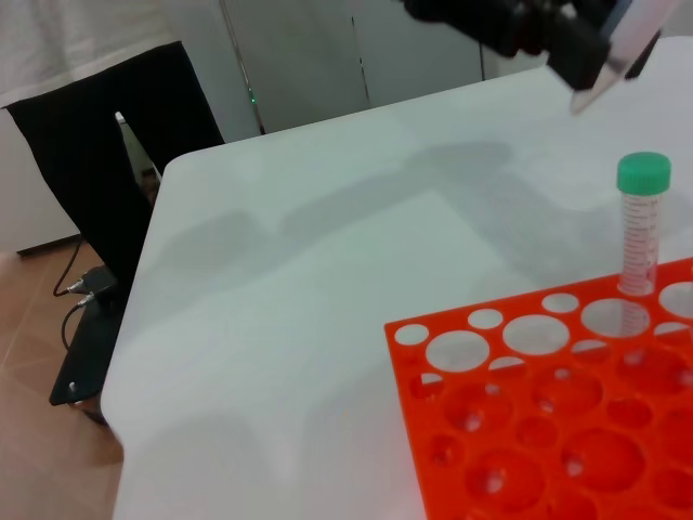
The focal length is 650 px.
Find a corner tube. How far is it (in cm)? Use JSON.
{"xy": [640, 222], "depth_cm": 28.5}
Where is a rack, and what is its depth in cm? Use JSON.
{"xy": [541, 423], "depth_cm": 26.3}
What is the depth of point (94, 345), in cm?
150.3
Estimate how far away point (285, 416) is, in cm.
37.5
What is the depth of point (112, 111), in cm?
135.1
